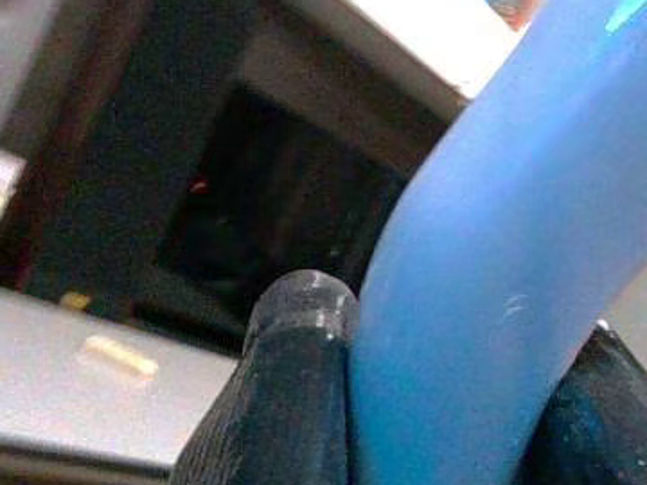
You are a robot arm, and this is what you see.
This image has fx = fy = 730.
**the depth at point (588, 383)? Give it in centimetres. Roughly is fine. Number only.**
7

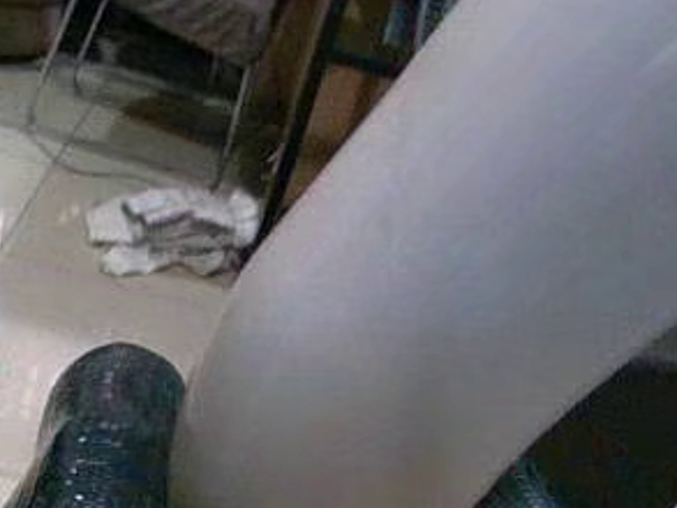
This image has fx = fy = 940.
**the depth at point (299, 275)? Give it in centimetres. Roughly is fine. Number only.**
6

